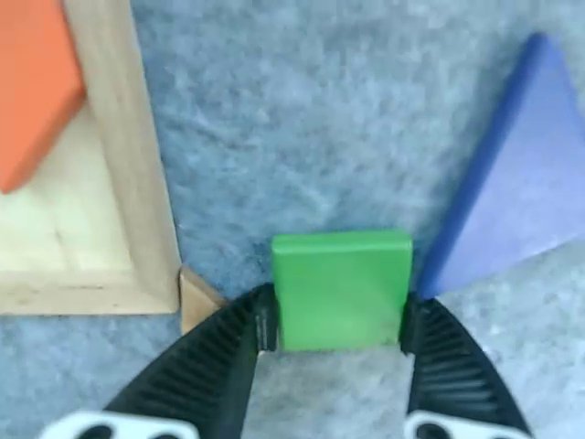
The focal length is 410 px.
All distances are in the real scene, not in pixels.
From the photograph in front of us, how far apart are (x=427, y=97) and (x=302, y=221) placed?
4.2 cm

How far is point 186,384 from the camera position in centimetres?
8.5

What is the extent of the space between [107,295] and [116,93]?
5.3 cm

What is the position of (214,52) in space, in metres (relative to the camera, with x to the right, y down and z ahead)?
(-0.019, -0.037, 0.090)

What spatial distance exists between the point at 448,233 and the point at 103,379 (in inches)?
4.53

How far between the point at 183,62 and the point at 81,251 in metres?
0.05

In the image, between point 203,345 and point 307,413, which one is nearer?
point 203,345

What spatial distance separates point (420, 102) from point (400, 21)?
0.058 feet

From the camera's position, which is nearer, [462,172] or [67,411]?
[462,172]

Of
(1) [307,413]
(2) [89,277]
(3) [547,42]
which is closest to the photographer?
(3) [547,42]

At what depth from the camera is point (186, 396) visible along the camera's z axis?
82 millimetres

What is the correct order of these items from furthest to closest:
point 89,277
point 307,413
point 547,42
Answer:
point 307,413 → point 89,277 → point 547,42

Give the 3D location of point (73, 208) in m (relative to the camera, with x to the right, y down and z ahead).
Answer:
(-0.059, -0.003, 0.106)

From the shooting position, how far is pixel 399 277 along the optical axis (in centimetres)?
10.5

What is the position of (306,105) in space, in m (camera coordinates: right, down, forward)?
(0.001, -0.026, 0.095)

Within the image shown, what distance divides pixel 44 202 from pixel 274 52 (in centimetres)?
6.9

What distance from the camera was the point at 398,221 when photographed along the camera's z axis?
4.22 inches

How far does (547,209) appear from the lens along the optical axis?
0.10 meters

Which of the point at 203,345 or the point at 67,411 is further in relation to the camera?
the point at 67,411

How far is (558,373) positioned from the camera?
129 mm

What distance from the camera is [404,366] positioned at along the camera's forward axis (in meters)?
0.13

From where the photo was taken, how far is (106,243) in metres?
0.11

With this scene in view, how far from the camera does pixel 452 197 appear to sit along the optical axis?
104 millimetres
